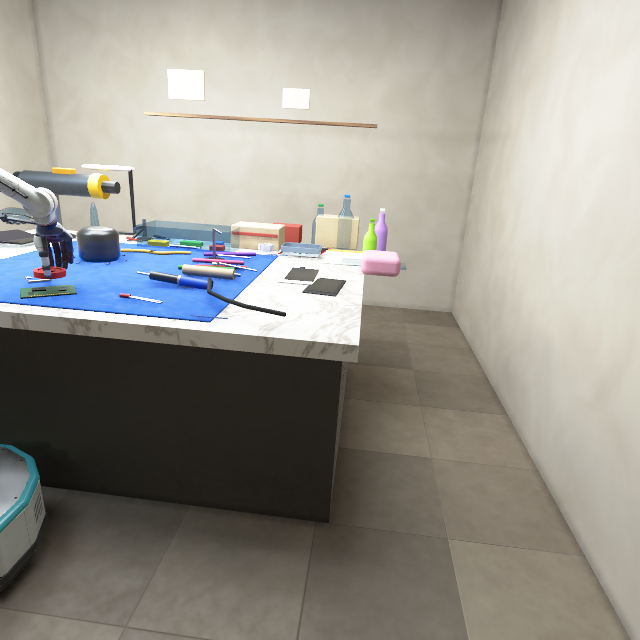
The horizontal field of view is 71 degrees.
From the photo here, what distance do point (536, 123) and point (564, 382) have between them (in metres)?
1.540

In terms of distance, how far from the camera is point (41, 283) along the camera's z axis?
1804 mm

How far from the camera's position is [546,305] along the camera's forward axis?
2.213 meters

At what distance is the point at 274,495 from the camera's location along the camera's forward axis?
1726 mm

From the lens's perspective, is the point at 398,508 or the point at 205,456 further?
the point at 398,508

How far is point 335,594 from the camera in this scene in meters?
1.455

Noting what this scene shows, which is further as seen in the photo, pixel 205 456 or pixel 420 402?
pixel 420 402

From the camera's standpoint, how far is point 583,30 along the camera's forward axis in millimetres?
2083

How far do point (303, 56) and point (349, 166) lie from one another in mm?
981

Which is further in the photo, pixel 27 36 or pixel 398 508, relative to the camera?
pixel 27 36

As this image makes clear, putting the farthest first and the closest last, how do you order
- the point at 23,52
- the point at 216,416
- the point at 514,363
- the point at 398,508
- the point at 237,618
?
the point at 23,52, the point at 514,363, the point at 398,508, the point at 216,416, the point at 237,618

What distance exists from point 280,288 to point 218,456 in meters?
0.738

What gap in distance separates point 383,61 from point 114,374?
3.468 m

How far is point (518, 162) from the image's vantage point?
111.62 inches

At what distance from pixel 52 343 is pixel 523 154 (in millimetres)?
2707

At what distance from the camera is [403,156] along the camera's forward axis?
4030mm

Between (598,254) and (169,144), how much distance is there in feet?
12.334

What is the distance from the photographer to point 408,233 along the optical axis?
4240mm

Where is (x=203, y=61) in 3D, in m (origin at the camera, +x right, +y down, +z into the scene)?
(-1.021, -2.266, 3.958)

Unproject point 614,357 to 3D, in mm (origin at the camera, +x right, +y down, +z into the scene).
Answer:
(1039, 132, 1594)

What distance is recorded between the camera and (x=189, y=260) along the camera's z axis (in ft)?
7.728

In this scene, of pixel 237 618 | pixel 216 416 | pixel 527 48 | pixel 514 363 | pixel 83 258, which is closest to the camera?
pixel 237 618

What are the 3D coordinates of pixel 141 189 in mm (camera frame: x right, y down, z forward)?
(-1732, -1266, 4380)
